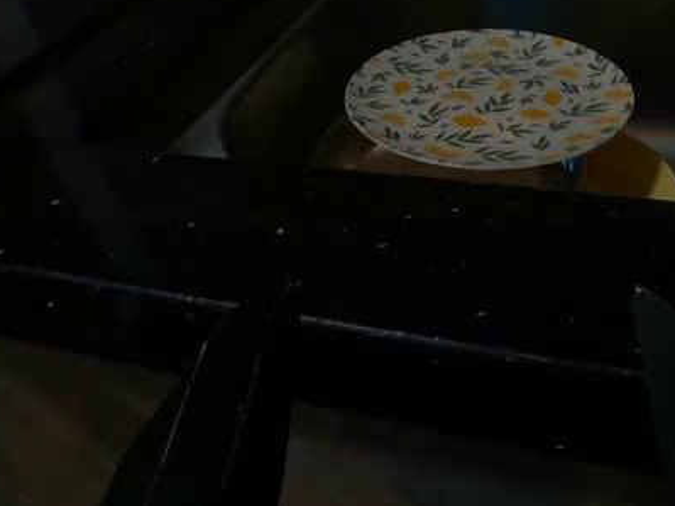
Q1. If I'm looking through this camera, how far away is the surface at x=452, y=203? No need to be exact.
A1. 8 in

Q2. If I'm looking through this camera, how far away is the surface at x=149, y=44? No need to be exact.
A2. 15 in

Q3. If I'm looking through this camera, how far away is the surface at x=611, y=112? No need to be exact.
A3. 16 in

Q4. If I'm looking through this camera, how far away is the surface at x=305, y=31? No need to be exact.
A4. 18 in

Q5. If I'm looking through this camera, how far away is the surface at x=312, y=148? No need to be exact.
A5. 17 in

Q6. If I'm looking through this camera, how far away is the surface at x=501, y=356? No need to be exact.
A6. 7 in

